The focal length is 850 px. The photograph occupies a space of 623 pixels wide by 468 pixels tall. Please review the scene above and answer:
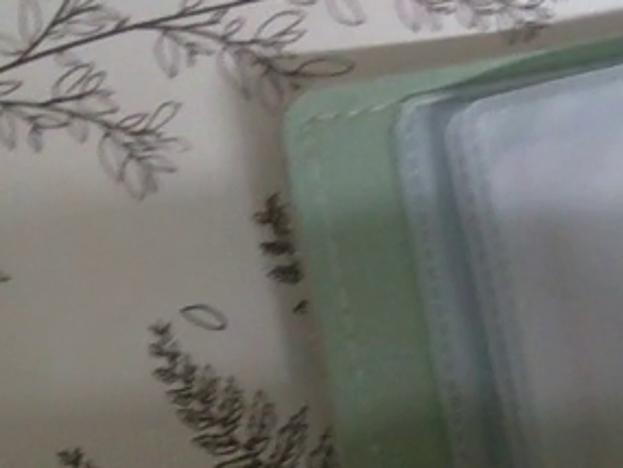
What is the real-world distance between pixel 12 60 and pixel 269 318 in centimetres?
4.3

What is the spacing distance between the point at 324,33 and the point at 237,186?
0.021 m

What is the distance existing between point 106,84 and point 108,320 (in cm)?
2.8

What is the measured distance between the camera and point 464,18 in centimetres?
10.4

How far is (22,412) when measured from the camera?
0.099m

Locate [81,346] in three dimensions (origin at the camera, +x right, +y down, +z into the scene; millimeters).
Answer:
(-27, 13, 100)

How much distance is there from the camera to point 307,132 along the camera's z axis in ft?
0.336

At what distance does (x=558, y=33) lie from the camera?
0.105m

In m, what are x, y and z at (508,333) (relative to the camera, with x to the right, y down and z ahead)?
(0.023, 0.012, 0.100)

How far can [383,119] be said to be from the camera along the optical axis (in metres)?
0.103

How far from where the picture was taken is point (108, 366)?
100 millimetres

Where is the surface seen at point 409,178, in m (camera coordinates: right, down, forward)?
(0.012, -0.007, 0.102)

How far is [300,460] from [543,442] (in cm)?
2.9

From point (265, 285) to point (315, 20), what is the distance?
32 mm

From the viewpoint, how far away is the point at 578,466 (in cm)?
10.0

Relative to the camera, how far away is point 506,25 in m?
0.105

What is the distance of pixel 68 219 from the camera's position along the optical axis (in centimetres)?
10.0
